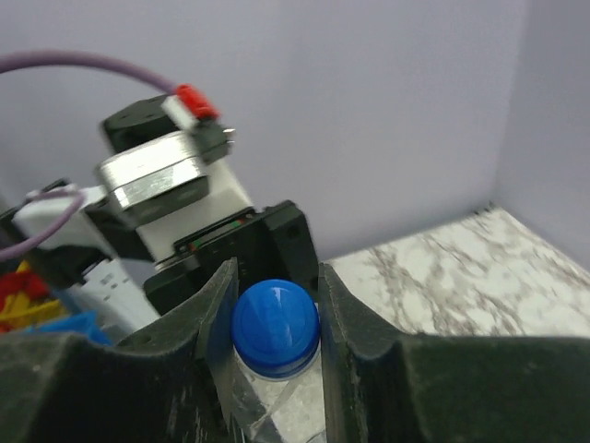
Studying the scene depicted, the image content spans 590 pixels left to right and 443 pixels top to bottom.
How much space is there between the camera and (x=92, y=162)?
0.633m

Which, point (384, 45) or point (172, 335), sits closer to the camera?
point (172, 335)

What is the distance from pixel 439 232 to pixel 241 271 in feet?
2.615

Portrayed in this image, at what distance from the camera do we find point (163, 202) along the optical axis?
6.17 inches

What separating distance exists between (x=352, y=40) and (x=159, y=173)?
0.591 m

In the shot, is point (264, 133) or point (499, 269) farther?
point (499, 269)

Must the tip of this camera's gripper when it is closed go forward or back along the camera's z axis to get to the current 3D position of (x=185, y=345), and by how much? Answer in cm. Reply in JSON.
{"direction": "back", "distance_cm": 7.9}

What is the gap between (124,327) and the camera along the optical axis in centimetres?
51.3

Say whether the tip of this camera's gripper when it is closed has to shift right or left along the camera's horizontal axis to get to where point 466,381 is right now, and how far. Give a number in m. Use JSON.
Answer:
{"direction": "right", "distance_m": 0.020}

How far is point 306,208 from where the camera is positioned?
0.817 metres

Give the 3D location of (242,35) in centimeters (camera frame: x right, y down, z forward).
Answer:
(-8.9, -30.6, 58.4)

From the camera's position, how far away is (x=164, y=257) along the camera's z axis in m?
0.191

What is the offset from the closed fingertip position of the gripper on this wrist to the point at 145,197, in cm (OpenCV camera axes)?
(-5.8, -3.0, 0.2)

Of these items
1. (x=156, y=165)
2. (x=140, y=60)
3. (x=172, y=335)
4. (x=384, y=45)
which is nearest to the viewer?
(x=172, y=335)

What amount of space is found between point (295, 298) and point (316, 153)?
2.159 ft

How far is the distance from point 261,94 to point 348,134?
200 millimetres

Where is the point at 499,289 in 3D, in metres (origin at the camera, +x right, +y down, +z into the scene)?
(0.415, 0.134, 0.739)

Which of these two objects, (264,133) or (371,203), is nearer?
(264,133)

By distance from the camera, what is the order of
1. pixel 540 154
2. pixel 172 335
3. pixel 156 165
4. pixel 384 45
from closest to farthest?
pixel 172 335
pixel 156 165
pixel 384 45
pixel 540 154

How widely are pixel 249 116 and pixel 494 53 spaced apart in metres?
0.516

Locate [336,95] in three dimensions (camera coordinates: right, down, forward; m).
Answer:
(0.073, -0.244, 0.685)

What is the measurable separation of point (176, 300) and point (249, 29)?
0.538 meters

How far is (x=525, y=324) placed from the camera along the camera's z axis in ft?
2.197

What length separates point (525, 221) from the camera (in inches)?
34.53

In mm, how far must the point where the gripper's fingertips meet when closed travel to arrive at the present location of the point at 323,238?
736

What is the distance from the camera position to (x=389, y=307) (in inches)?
29.38

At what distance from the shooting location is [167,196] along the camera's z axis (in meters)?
0.155
